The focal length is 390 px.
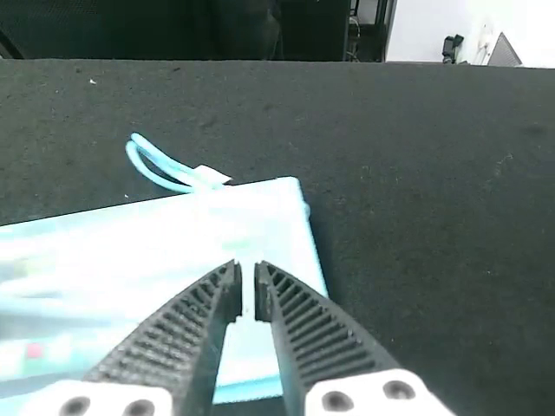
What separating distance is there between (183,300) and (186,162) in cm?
21.4

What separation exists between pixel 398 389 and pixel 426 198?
0.697ft

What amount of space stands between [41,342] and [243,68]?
0.290 meters

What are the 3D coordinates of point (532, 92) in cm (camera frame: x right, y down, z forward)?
(21.9, -10.2, 34.4)

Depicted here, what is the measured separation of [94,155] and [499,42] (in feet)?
3.472

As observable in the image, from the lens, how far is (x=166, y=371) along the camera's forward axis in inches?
3.34

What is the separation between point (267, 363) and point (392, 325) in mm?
72

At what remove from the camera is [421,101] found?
34.2 centimetres

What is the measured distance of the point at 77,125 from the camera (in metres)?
0.346

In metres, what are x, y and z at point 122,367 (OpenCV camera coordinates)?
(-0.035, 0.035, 0.085)

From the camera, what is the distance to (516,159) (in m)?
0.293

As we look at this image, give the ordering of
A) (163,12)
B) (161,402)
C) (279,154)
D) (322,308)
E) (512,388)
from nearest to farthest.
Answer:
(161,402) < (322,308) < (512,388) < (279,154) < (163,12)

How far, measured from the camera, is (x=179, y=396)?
0.078m

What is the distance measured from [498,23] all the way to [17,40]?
1070 mm

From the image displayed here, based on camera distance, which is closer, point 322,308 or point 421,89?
point 322,308

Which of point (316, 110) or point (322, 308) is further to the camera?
point (316, 110)

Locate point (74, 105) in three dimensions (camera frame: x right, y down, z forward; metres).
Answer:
(-0.195, -0.096, 0.365)

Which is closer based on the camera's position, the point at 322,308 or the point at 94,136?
the point at 322,308

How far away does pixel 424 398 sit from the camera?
0.076 m

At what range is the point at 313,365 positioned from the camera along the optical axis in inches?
3.47

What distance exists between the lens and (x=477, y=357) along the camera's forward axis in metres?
0.205

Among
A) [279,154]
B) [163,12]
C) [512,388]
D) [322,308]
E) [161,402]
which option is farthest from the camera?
[163,12]

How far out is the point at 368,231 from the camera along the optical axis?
258mm
